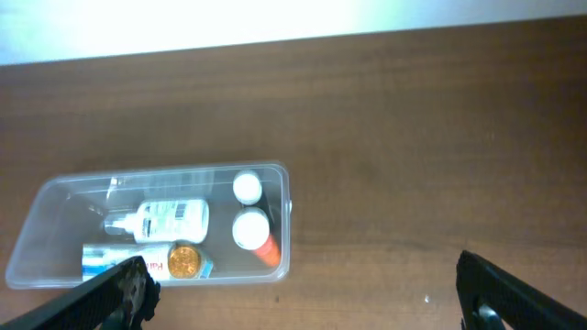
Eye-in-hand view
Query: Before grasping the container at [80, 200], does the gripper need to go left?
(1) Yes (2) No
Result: 1
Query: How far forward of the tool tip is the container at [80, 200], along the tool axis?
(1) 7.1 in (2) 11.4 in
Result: 2
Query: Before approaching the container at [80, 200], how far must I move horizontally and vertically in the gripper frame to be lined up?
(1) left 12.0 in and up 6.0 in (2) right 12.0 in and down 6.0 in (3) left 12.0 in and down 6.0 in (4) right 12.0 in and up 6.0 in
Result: 3
